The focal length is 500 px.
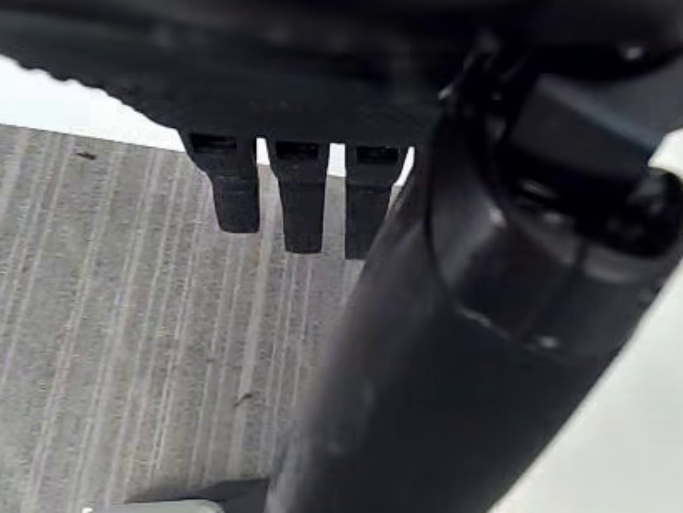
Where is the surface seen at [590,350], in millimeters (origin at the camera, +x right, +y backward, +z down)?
(27, -54, 10)

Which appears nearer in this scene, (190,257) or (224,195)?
(224,195)

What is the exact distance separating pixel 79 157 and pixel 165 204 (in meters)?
0.135

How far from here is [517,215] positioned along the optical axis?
1.97 inches

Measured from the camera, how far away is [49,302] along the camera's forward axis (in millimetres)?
664

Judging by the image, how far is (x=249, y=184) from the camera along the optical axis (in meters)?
0.131

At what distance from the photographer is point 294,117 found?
0.256 feet

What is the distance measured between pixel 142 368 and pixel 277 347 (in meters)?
0.163

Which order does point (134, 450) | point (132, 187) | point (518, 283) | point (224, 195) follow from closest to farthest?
1. point (518, 283)
2. point (224, 195)
3. point (134, 450)
4. point (132, 187)

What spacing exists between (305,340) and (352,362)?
2.018ft

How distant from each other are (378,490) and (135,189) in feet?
2.362

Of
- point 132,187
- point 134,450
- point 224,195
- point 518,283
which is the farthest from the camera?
point 132,187

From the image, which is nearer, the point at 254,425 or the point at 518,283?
the point at 518,283

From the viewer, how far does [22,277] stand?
2.200 ft

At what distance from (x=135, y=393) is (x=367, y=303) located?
2.117 feet

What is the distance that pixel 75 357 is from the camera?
0.646 meters

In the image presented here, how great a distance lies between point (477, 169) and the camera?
52mm

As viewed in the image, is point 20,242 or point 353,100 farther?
point 20,242

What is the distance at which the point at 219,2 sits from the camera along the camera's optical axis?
0.052 m

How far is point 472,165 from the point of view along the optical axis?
0.173 ft

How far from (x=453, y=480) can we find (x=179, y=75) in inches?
2.41

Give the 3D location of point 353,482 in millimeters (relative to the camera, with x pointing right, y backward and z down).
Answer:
(2, -71, 31)

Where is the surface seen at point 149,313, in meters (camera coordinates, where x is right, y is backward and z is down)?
(-0.243, -0.668, 0.073)
